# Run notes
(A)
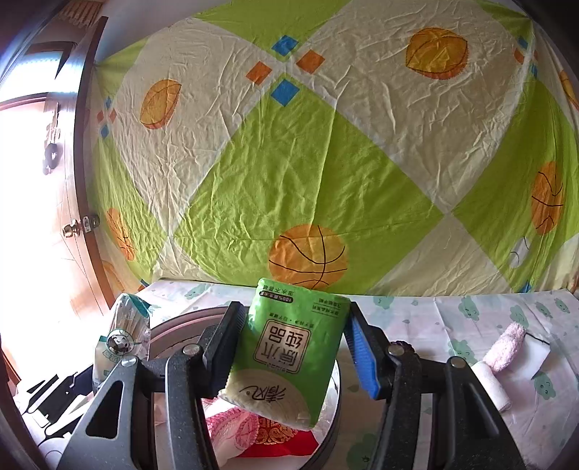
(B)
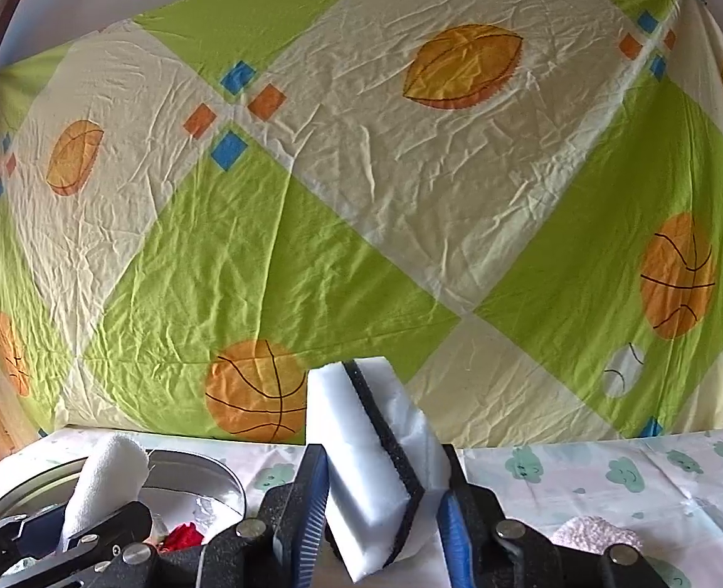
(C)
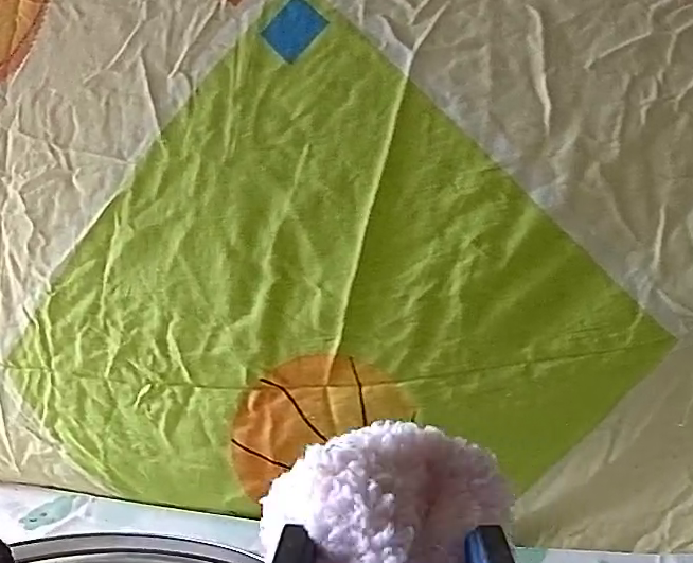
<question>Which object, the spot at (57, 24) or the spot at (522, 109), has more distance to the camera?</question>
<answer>the spot at (57, 24)</answer>
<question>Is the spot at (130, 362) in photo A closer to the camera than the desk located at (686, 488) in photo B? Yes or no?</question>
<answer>yes</answer>
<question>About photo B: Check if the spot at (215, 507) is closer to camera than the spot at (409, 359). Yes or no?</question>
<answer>yes</answer>
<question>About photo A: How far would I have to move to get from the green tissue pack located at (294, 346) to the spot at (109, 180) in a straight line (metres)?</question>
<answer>0.692 metres</answer>
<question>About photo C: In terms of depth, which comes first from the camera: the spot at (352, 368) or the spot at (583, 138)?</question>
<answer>the spot at (583, 138)</answer>
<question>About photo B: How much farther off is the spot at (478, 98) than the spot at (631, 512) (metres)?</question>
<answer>0.126 metres</answer>
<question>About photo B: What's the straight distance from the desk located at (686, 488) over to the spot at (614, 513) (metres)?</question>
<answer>0.107 metres</answer>
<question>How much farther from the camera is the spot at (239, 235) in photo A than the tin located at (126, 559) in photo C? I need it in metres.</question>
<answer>0.054 metres</answer>
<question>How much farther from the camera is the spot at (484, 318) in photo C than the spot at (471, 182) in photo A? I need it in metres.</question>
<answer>0.146 metres</answer>
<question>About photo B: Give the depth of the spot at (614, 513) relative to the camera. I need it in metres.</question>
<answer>0.259 metres</answer>
